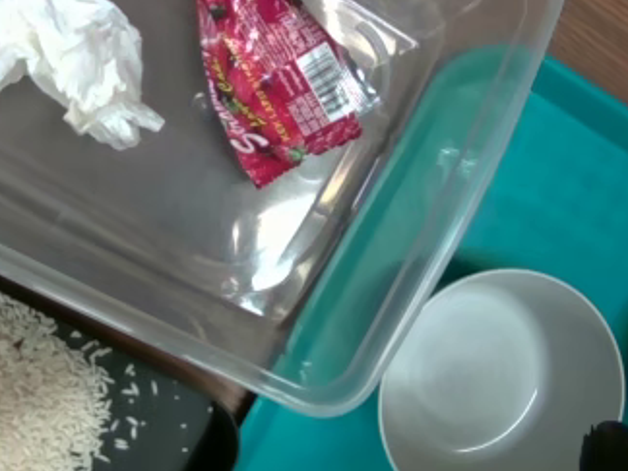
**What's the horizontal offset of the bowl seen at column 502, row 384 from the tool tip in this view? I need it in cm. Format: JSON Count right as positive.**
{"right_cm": 11.7}

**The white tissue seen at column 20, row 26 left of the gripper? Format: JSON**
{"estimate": true}

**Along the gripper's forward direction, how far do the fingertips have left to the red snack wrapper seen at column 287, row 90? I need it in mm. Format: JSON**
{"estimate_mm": 211}

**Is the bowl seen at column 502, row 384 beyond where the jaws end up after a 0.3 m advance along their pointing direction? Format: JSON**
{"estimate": false}

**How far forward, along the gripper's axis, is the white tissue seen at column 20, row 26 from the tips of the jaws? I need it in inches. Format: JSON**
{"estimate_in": 7.0}

